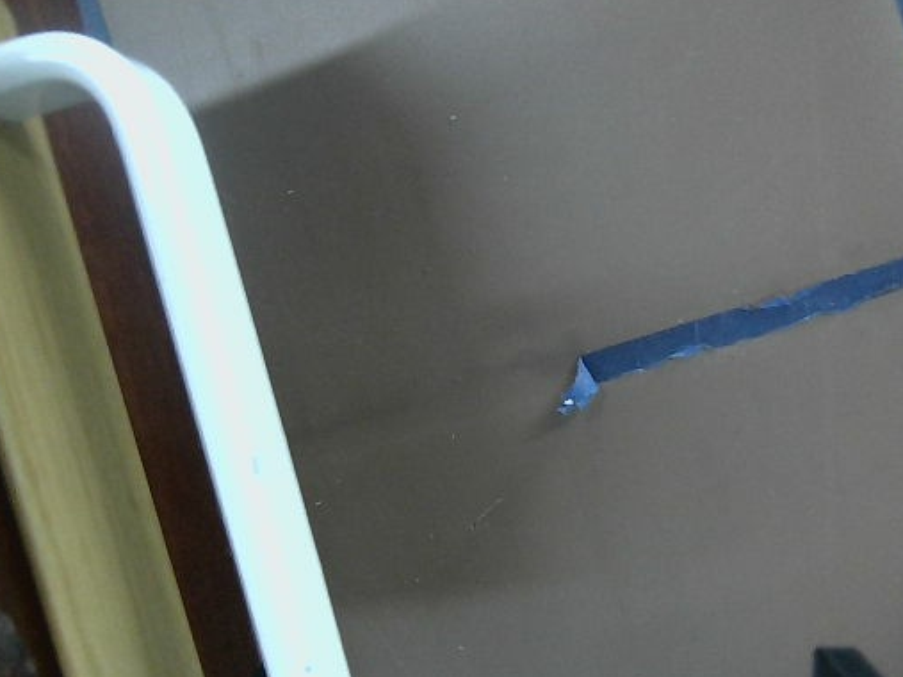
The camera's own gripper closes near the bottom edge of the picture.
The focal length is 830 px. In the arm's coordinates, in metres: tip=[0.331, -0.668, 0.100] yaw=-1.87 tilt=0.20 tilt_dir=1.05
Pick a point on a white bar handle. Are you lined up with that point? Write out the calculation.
White bar handle: at (20, 79)
Going straight down, the gripper lands at: (599, 541)
Gap right in the image ≈ -0.080 m
Gap up in the image ≈ 0.109 m
Image right, in the arm's axes = (cos(yaw), sin(yaw)) = (cos(-1.87), sin(-1.87)) = (-0.295, -0.956)
Image up, in the arm's axes = (-sin(yaw), cos(yaw)) = (0.956, -0.295)
Move = gap right × image right + gap up × image up = -0.080 × (-0.295, -0.956) + 0.109 × (0.956, -0.295) = (0.128, 0.044) m
Target = tip + move = (0.331, -0.668) + (0.128, 0.044) = (0.459, -0.624) m
Length of the move = √(0.128² + 0.044²) = 0.135 m
Lined up (within 0.02 m)? 0.135 ≥ 0.02, so no
